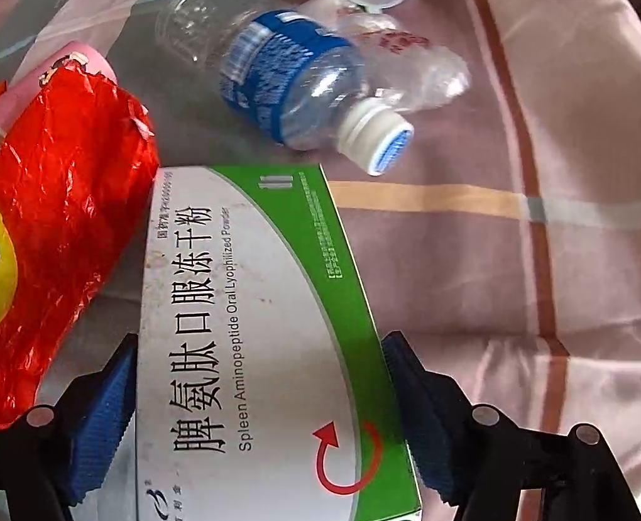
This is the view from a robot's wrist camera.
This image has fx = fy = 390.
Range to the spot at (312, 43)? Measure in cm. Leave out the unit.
15.2
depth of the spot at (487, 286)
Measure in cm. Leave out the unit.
16.7
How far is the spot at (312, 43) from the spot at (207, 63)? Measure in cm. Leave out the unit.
5.8
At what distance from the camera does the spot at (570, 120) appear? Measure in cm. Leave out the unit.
18.7
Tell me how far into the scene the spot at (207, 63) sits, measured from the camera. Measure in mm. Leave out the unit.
172
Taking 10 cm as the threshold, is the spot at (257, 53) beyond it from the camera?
yes
